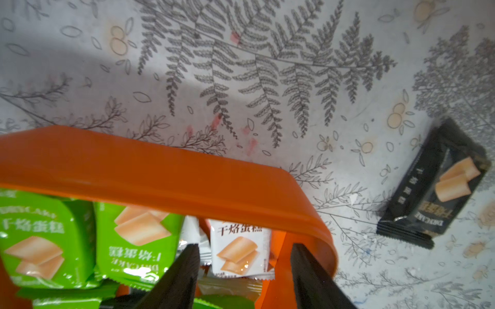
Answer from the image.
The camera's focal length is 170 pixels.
Are the gripper fingertips closer than 200 millimeters to the black packet at pixel column 440, row 180?
yes
The white packet at pixel column 239, row 241, the green packet at pixel column 47, row 225: which is nearer to the fingertips?
white packet
